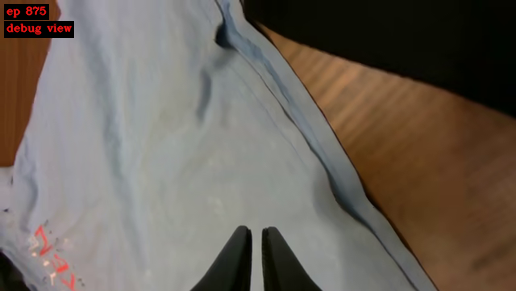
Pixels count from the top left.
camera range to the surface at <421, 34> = 102 millimeters
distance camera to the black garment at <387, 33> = 108 millimeters
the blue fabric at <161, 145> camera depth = 202 millimeters
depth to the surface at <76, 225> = 324 millimeters
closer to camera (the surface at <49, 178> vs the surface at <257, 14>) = the surface at <257, 14>
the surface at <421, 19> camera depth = 100 millimeters
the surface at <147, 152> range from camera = 214 millimeters
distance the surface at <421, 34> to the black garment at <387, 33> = 12 millimeters
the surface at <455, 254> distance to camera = 119 millimeters
